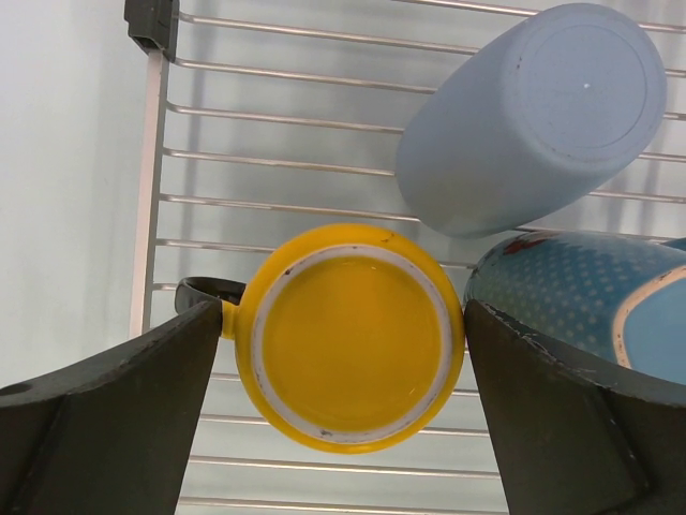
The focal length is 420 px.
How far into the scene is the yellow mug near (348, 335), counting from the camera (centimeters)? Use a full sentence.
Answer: The yellow mug near (348, 335) sits 14.4 cm from the camera.
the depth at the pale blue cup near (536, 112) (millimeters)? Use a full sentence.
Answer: The range from the camera to the pale blue cup near (536, 112) is 124 mm.
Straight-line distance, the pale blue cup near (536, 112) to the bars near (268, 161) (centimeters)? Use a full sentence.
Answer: The bars near (268, 161) lies at a distance from the pale blue cup near (536, 112) of about 17.4 cm.
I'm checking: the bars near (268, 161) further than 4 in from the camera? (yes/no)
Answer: yes
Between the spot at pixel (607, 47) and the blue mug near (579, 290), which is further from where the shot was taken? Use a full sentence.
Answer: Of the two, the blue mug near (579, 290) and the spot at pixel (607, 47), the farther is the blue mug near (579, 290).
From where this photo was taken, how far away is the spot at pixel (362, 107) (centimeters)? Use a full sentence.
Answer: From the lens, the spot at pixel (362, 107) is about 26.8 cm away.
